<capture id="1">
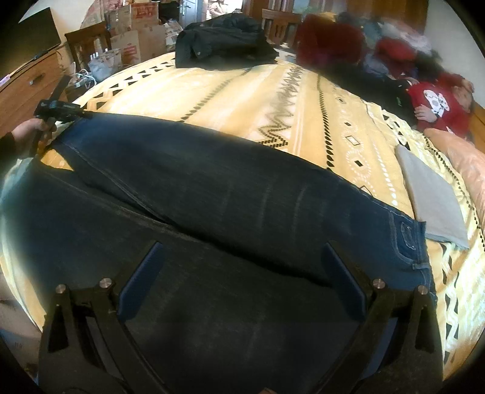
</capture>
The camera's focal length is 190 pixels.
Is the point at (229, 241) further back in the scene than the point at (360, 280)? yes
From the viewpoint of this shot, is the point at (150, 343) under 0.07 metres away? no
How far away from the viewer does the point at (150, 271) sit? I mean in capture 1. 0.091 metres
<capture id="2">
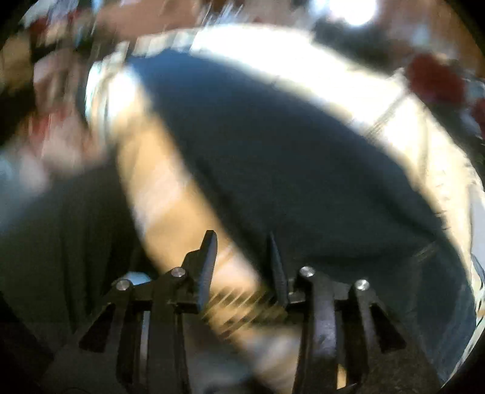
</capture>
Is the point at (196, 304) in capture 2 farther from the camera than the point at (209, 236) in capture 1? no
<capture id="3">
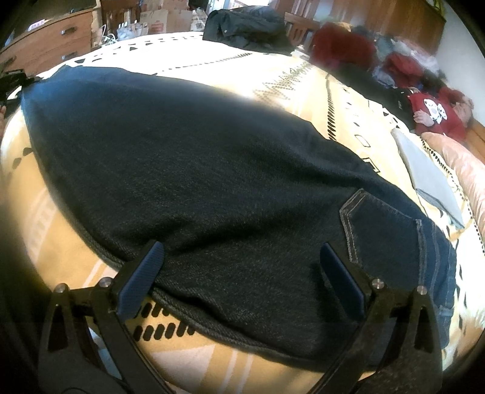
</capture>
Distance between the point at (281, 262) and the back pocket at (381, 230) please 0.119 metres
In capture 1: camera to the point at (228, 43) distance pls 0.575 metres
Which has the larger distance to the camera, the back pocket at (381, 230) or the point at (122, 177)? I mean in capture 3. the back pocket at (381, 230)
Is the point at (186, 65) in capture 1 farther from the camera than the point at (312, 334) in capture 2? yes
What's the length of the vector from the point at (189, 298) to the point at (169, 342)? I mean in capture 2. 0.023 metres
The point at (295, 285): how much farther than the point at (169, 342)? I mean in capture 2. 0.029 metres
